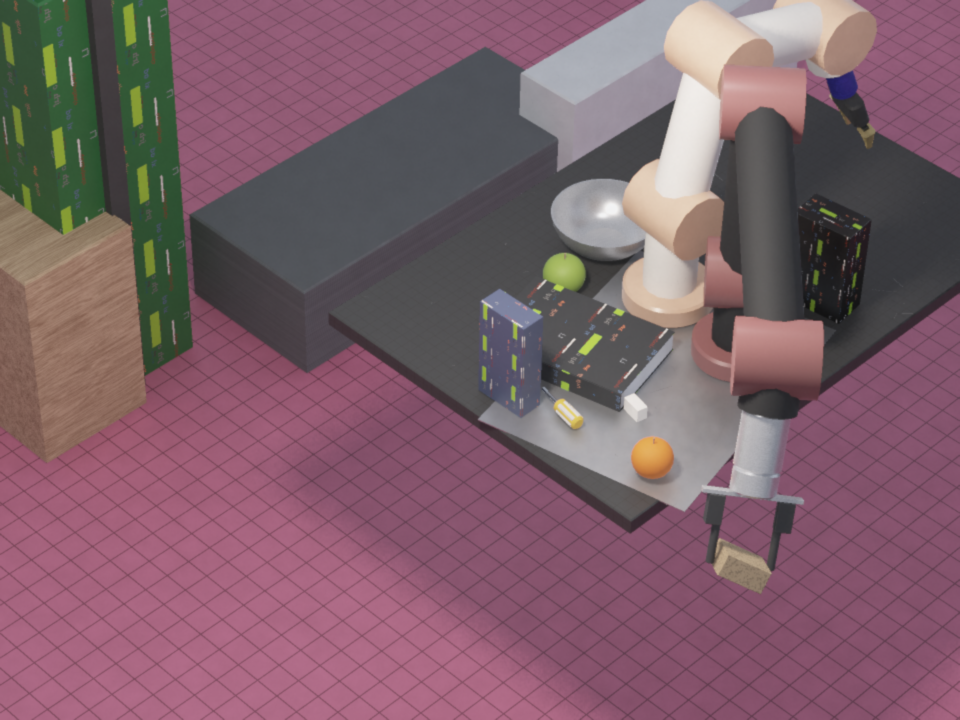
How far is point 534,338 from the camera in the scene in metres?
3.875

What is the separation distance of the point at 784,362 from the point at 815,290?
0.650m

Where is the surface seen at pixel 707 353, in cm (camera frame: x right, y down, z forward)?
(33.2, -0.9, 401.4)

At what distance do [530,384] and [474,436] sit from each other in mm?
1137

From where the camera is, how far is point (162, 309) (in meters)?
5.103

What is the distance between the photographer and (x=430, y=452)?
5.024 metres

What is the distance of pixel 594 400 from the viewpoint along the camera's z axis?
398.2 centimetres

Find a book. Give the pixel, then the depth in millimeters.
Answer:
(594,344), 4026 millimeters

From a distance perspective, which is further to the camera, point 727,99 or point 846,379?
point 846,379

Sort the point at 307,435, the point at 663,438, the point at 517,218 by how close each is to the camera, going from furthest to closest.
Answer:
the point at 307,435
the point at 517,218
the point at 663,438

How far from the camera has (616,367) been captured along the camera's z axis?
13.087 feet

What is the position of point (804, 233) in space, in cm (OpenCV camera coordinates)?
(48.0, -18.7, 406.7)

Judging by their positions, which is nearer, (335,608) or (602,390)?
(602,390)

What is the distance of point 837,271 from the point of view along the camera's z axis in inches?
160.05

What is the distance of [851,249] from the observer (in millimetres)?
4035

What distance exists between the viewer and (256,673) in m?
4.616

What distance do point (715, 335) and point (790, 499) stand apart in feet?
1.645

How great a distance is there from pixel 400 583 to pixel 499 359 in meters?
0.954
